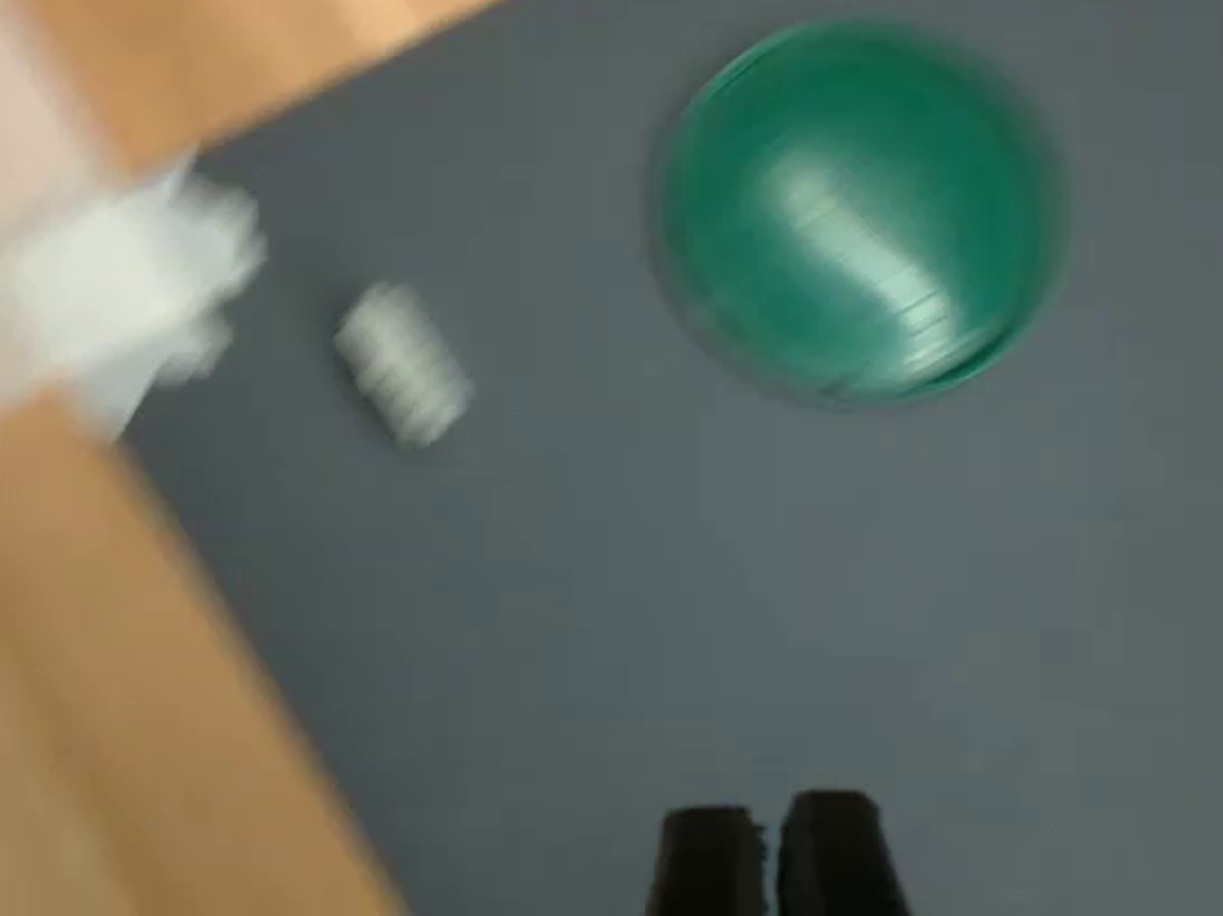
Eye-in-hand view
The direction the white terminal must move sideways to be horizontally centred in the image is right.
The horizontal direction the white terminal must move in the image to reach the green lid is right.
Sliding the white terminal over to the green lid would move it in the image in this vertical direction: up.
